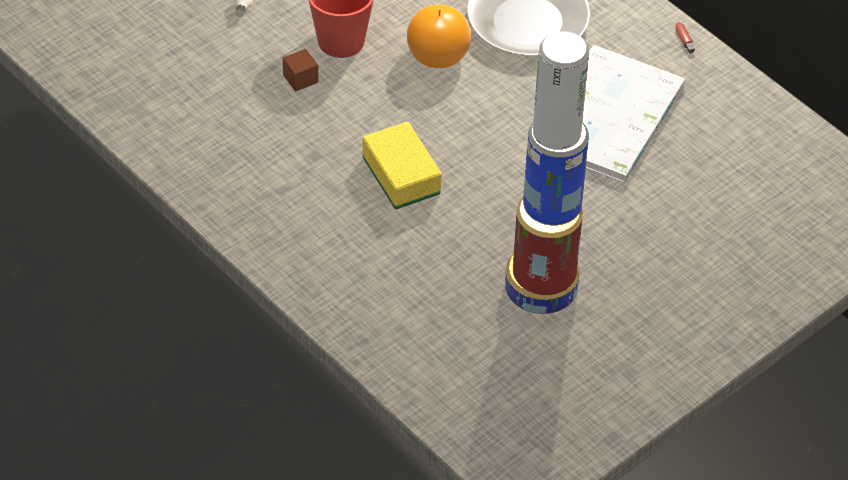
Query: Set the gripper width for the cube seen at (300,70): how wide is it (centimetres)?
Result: 4 cm
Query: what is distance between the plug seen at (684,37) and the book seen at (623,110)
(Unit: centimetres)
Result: 15 cm
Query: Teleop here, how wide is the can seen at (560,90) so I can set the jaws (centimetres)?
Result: 5 cm
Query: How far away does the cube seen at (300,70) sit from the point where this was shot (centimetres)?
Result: 319 cm
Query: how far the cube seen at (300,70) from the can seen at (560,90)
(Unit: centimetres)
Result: 56 cm
